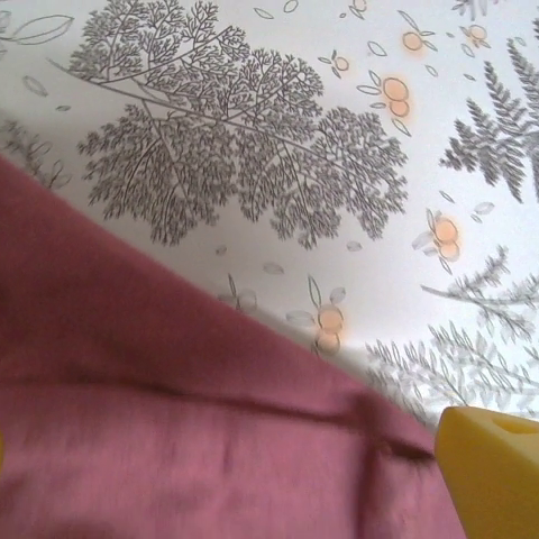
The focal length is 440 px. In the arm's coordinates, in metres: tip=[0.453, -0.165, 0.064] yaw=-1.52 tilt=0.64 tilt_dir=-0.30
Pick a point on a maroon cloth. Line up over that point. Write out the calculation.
Maroon cloth: at (156, 414)
Where the gripper would land: (184, 403)
Gap right in the image ≈ -0.008 m
Gap up in the image ≈ -0.003 m
Image right, in the arm's axes = (cos(yaw), sin(yaw)) = (cos(-1.52), sin(-1.52)) = (0.051, -0.999)
Image up, in the arm's axes = (-sin(yaw), cos(yaw)) = (0.999, 0.051)
Move = gap right * image right + gap up * image up = -0.008 * (0.051, -0.999) + (-0.003) * (0.999, 0.051) = (-0.003, 0.008) m
New position = tip + move = (0.453, -0.165) + (-0.003, 0.008) = (0.450, -0.157) m
Length of the move = sqrt((-0.003)^2 + 0.008^2) = 0.009 m
Lined up before the move (within 0.02 m)? 0.009 < 0.02, so yes
